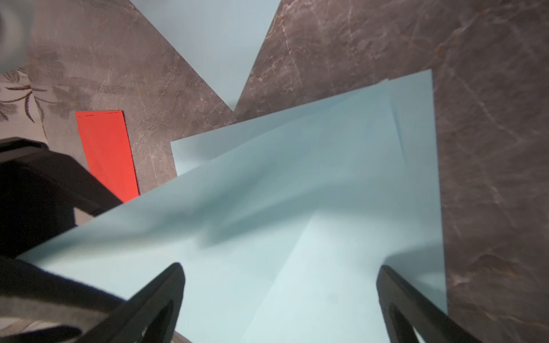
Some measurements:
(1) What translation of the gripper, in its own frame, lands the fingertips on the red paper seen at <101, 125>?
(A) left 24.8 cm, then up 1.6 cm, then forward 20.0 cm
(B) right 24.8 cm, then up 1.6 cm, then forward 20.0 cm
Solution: (A) left 24.8 cm, then up 1.6 cm, then forward 20.0 cm
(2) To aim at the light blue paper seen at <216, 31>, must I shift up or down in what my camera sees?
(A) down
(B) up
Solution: (B) up
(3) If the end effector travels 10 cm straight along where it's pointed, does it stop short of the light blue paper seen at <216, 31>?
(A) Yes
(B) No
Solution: (B) No
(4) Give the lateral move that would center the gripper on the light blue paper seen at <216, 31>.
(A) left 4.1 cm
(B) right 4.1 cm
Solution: (A) left 4.1 cm
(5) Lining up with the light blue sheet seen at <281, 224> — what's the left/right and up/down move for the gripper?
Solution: right 0.1 cm, then up 0.2 cm
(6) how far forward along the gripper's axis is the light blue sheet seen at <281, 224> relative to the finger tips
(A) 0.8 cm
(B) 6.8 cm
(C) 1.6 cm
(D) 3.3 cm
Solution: (D) 3.3 cm
